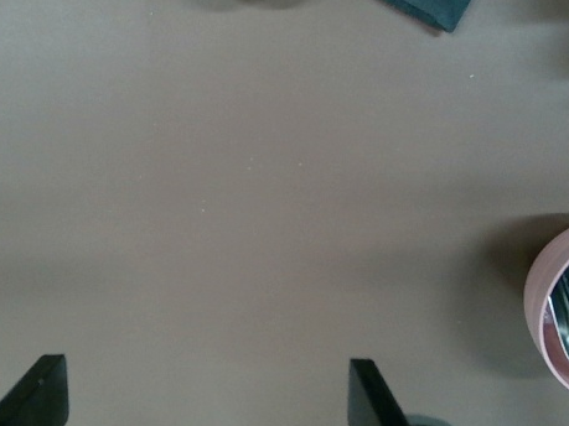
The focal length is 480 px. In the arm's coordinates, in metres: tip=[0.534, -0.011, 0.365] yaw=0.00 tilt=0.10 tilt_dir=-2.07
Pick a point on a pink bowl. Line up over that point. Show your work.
Pink bowl: pixel (560, 252)
Going straight down, the gripper lands at: (245, 182)
Offset right in the picture ≈ 0.301 m
Offset up in the picture ≈ -0.057 m
Picture right, in the arm's axes = (cos(yaw), sin(yaw)) = (cos(0.00), sin(0.00)) = (1.000, 0.000)
Picture up, in the arm's axes = (-sin(yaw), cos(yaw)) = (0.000, 1.000)
Move = offset right · picture right + offset up · picture up = 0.301 · (1.000, 0.000) + (-0.057) · (0.000, 1.000) = (0.301, -0.057) m
Target = tip + move = (0.534, -0.011) + (0.301, -0.057) = (0.835, -0.068) m
Distance to move = √(0.301² + (-0.057)²) = 0.306 m
Lined up already (within 0.02 m)? 0.306 ≥ 0.02, so no
